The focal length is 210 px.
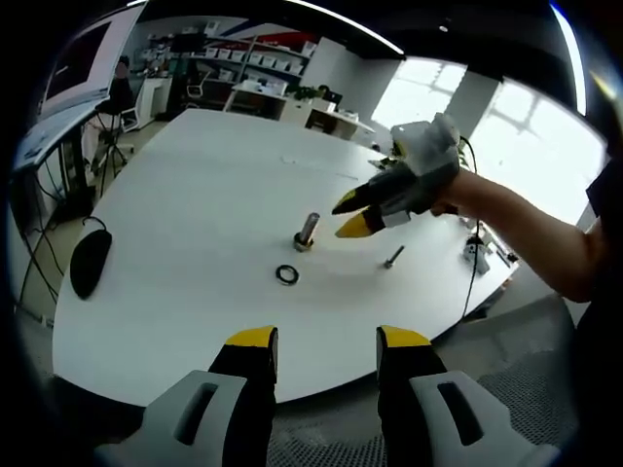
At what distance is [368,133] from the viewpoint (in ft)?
10.167

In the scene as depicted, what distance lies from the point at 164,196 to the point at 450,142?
18.30 inches

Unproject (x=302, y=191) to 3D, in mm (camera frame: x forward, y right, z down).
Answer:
(509, -52, -115)

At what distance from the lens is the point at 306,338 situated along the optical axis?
24.1cm

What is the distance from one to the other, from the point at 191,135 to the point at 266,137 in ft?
0.996

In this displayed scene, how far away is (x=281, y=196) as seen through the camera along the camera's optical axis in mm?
458

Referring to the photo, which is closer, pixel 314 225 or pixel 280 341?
pixel 280 341

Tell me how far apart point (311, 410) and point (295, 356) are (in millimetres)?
73

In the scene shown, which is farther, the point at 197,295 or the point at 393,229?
the point at 393,229

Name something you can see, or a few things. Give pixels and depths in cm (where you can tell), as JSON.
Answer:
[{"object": "loose bolt", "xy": [392, 257], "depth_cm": 41.8}, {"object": "white table", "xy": [195, 194], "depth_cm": 34.8}, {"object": "metal washer", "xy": [287, 275], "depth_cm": 30.3}, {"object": "threaded stud", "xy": [308, 233], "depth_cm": 34.1}, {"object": "black mouse", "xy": [90, 260]}]

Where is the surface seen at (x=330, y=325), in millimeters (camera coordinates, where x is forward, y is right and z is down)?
(268, 11, 123)

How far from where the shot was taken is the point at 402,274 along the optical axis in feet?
1.366

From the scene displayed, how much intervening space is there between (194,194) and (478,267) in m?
0.933

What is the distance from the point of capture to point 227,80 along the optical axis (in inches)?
144.34

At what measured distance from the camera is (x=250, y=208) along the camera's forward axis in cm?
38.3

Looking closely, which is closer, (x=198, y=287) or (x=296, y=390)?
(x=296, y=390)

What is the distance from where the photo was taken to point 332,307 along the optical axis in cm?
29.2

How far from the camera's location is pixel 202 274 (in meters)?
0.243
